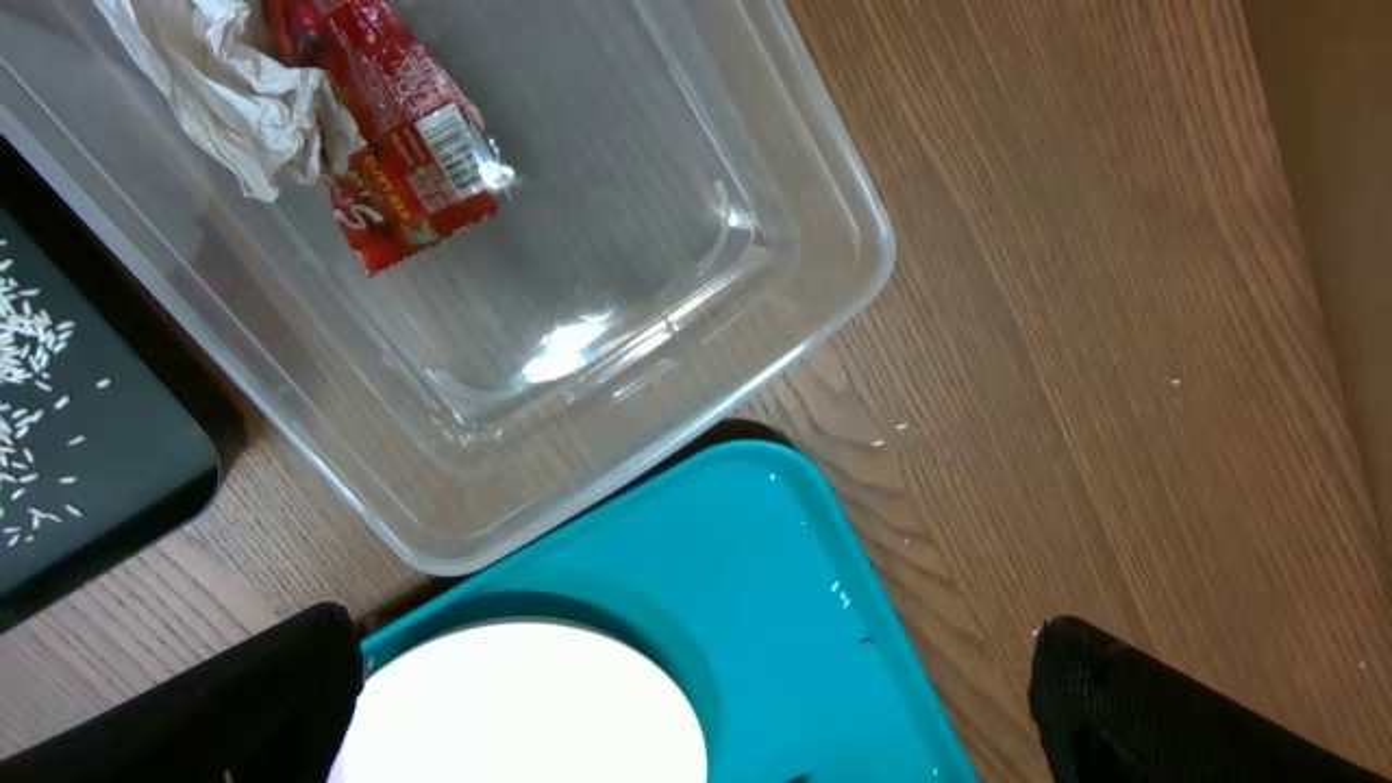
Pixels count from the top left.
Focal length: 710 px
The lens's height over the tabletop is 31.6 centimeters.
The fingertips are 23.4 centimeters off the tabletop.
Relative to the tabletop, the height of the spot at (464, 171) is 2.0 centimeters.
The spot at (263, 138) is 5.1 centimeters above the tabletop.
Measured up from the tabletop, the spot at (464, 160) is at 2.0 centimeters.
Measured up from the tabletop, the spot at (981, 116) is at 0.0 centimeters.
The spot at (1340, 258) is 2.8 centimeters above the tabletop.
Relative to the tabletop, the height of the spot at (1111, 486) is 0.0 centimeters.
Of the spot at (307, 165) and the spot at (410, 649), the spot at (410, 649) is lower.
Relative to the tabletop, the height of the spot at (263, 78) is 5.2 centimeters.
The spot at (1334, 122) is 3.3 centimeters above the tabletop.
